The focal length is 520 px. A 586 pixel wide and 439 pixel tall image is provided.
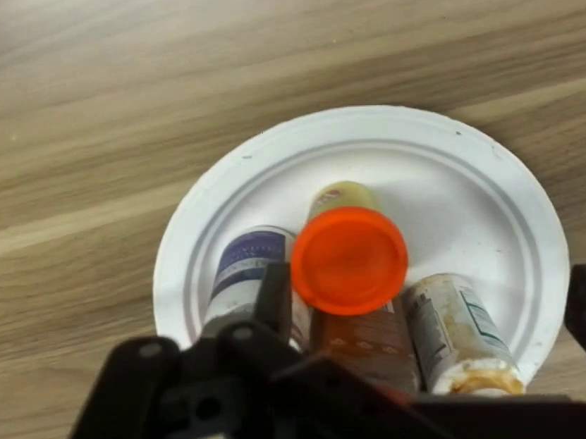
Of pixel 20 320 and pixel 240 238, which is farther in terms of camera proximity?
pixel 20 320

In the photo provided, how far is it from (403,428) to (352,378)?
0.016m

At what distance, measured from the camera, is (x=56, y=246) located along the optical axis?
0.947ft

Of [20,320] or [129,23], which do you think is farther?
[20,320]

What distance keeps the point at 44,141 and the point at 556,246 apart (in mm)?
261

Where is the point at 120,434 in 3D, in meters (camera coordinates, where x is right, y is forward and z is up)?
(-0.028, 0.088, -0.035)

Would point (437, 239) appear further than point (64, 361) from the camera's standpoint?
No

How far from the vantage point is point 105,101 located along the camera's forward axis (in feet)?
0.838

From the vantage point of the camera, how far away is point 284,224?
273 millimetres

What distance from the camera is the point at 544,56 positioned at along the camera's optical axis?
234mm

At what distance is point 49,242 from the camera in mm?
288

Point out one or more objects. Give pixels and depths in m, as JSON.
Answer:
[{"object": "plate", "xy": [374, 122], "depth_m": 0.231}]

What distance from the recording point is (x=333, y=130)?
0.233 metres

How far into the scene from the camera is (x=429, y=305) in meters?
0.261

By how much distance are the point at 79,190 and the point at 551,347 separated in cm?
26.7

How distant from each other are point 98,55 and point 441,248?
7.72 inches

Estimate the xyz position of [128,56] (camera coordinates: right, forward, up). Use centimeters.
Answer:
(-7.6, 24.6, 7.6)

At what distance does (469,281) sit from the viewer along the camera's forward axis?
28.3 cm
